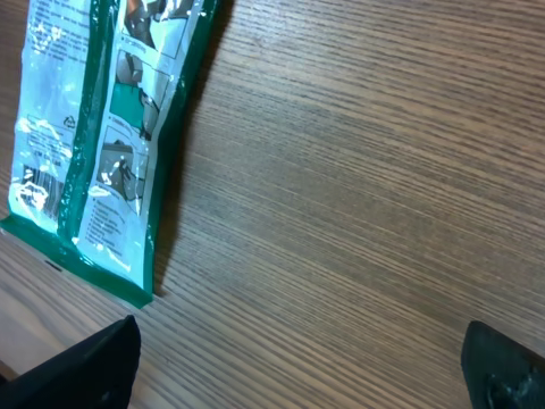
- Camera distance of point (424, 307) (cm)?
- 17.8 centimeters from the camera.
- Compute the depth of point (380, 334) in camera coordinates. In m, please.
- Maybe 0.191 meters.
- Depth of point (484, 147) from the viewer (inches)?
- Roughly 5.9 inches.
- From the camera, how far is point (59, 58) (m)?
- 0.241 meters from the camera.
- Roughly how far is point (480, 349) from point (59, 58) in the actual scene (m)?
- I'd say 0.273 meters.
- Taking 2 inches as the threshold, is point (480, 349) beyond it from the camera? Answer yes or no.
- yes
